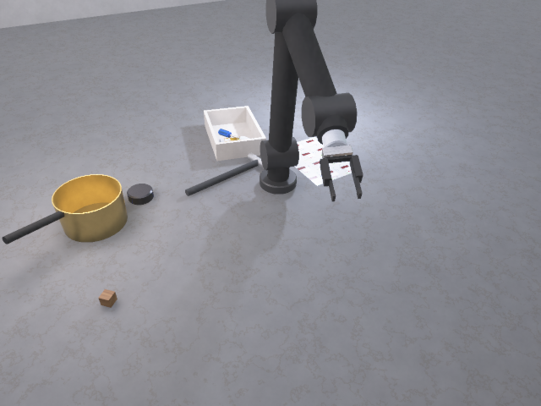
In camera coordinates, the hammer at <226, 175> has a depth of 1.51 metres.
The camera's distance to the can at <140, 194> is greater than its distance to the block at <107, 298> by 0.34 metres.
Of the point at <267, 316> and the point at <500, 129>, the more remote from the camera is the point at <500, 129>.
